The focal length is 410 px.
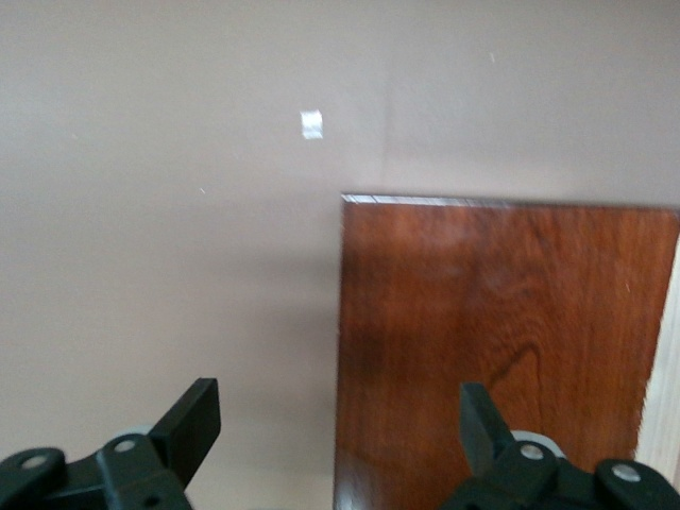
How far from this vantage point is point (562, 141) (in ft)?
1.62

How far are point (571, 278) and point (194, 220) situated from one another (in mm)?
444

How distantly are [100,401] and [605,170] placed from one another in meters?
0.76

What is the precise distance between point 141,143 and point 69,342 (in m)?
0.31

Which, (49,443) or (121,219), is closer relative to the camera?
(121,219)

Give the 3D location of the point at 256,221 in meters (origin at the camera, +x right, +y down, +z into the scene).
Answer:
(-0.114, -0.050, 0.542)

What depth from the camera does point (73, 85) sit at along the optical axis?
1.721 feet

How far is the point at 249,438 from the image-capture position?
0.60 meters

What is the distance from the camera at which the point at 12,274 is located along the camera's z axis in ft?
1.91

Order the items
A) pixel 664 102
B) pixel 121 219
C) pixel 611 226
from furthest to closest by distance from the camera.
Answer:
pixel 121 219
pixel 664 102
pixel 611 226

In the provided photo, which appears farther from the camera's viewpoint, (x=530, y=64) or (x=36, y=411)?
(x=36, y=411)

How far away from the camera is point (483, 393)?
13.7 cm

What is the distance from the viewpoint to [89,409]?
0.62 metres

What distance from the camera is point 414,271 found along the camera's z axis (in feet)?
1.07

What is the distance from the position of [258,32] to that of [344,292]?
0.36 m

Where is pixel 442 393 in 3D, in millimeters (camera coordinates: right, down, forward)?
(83, 112, 344)

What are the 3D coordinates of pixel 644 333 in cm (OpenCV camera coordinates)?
(23.7, 5.8, 32.2)

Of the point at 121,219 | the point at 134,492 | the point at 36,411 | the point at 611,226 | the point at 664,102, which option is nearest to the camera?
the point at 134,492

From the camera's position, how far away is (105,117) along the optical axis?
1.737ft

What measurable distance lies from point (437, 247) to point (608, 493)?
24.0cm

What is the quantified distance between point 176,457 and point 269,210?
17.18 inches

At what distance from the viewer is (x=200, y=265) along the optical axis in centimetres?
55.9

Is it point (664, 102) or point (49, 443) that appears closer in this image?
point (664, 102)
